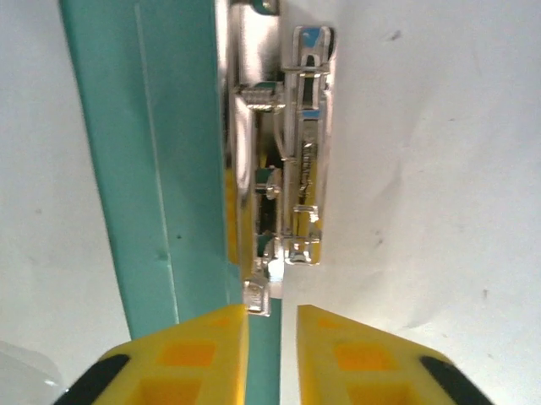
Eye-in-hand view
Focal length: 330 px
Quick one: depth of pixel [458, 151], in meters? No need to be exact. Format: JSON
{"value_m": 0.10}
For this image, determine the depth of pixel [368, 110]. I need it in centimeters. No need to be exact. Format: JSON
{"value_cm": 10}
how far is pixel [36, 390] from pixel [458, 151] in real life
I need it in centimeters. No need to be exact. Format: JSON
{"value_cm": 18}
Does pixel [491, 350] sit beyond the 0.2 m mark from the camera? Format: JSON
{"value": false}
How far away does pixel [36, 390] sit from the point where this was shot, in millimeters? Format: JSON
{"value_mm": 137}
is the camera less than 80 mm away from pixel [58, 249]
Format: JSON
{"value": false}
